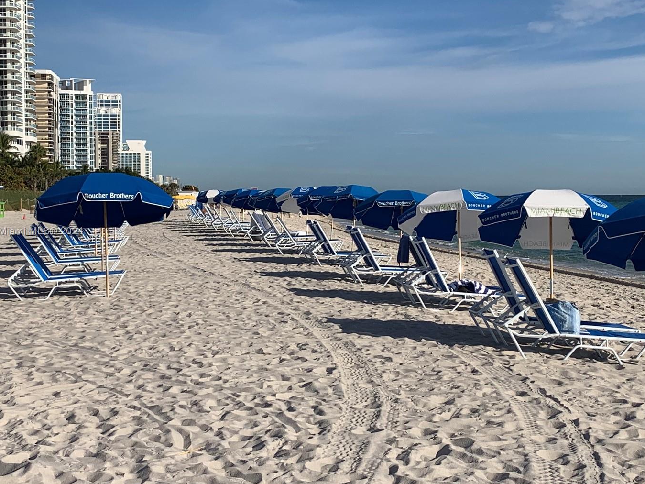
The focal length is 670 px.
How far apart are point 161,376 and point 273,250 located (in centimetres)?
1171

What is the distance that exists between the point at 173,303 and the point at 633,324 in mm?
5645

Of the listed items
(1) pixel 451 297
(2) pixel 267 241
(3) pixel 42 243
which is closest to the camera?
(1) pixel 451 297

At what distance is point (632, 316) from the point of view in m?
8.64

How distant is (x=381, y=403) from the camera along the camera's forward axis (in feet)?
15.3

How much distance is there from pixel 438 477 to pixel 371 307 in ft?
16.7

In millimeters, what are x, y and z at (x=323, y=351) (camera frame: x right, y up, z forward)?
(13, -999, 6106)

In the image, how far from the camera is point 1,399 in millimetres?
4614

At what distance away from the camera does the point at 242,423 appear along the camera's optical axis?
4.22m

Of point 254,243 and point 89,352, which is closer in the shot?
point 89,352

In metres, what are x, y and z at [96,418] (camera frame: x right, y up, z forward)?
(-1.44, -1.12, 4.26)

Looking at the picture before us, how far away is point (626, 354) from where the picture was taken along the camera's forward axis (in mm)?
6029

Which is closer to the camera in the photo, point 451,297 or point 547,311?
point 547,311

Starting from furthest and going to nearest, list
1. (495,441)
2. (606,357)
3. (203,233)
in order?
1. (203,233)
2. (606,357)
3. (495,441)

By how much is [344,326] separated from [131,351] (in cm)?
231

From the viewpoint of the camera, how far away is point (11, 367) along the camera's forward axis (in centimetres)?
546

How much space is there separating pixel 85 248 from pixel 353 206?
6350 mm

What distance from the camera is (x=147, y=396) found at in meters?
4.72

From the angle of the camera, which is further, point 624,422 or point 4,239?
point 4,239

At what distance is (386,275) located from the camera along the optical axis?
10.5m

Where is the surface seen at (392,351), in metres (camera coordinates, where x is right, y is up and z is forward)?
(0.64, -1.00, 6.15)

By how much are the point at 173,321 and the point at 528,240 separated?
188 inches

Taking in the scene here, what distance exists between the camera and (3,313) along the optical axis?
801 cm
